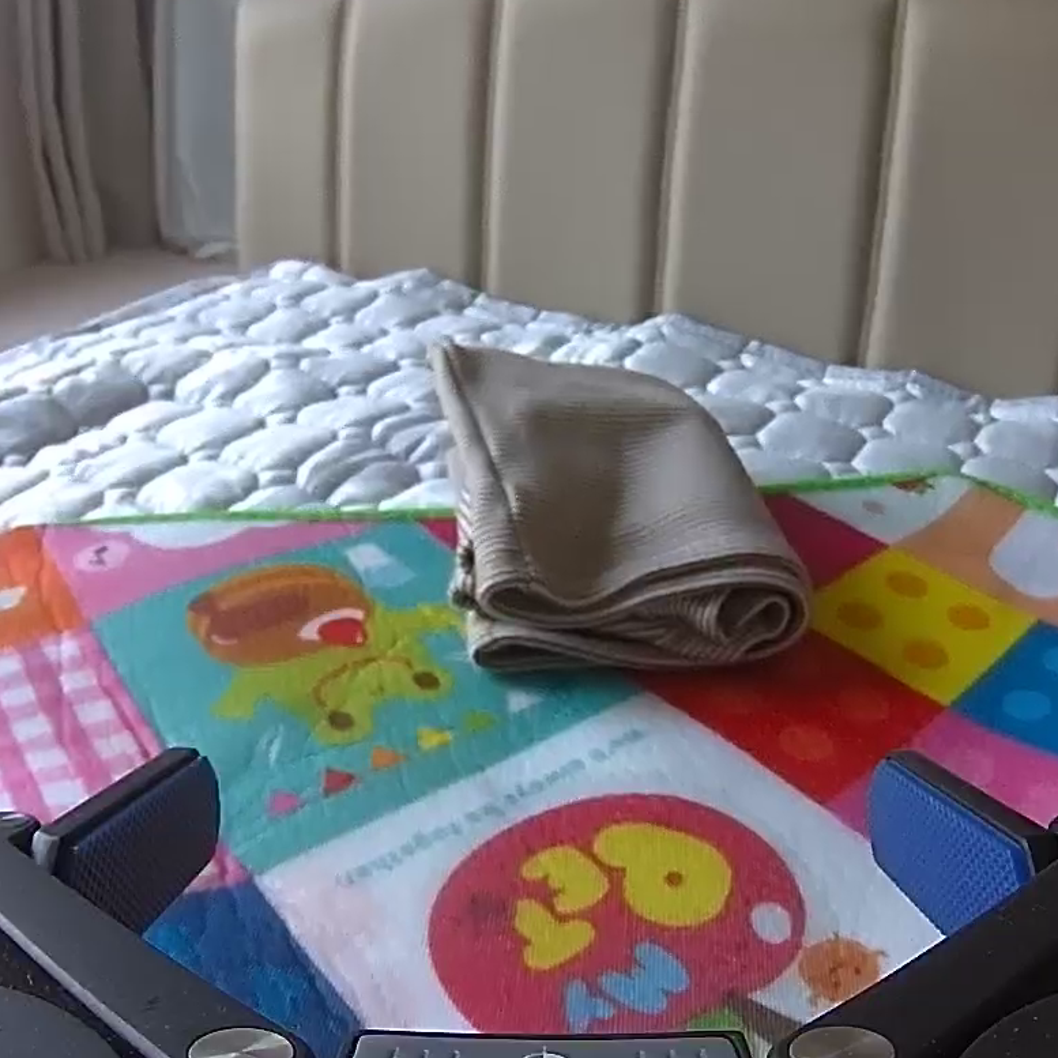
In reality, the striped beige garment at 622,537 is 14.8 cm wide.
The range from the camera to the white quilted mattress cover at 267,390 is 76.3 cm.
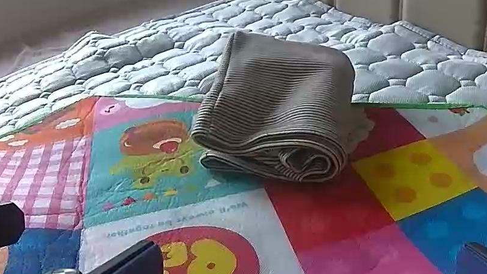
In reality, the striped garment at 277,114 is 19.5 cm wide.
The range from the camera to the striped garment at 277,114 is 48.3 cm.
